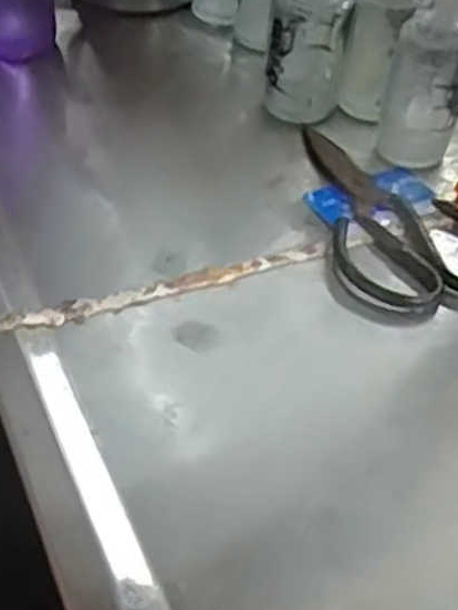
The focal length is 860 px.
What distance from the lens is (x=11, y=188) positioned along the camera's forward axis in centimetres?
64.5

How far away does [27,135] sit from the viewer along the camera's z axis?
0.695 metres

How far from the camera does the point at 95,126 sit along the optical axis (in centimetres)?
71.4

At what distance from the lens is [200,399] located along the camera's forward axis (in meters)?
0.479

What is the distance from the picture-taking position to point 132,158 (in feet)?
2.292

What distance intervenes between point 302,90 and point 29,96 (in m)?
0.224

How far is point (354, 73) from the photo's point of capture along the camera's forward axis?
70.3 cm

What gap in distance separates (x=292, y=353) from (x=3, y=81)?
1.252ft

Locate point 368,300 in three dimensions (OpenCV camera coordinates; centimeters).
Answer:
(8.5, -0.2, 54.5)

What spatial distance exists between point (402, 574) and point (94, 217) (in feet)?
1.165

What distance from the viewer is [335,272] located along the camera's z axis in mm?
556

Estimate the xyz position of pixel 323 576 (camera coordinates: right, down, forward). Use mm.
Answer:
(44, 128, 400)

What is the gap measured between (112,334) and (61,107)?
289 mm

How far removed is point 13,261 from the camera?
0.564m

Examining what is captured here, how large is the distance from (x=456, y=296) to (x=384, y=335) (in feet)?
0.181

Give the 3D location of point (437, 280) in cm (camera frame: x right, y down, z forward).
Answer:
(12.9, -1.4, 55.8)

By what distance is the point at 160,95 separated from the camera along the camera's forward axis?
74.2 cm

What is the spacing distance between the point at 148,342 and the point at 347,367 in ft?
0.386
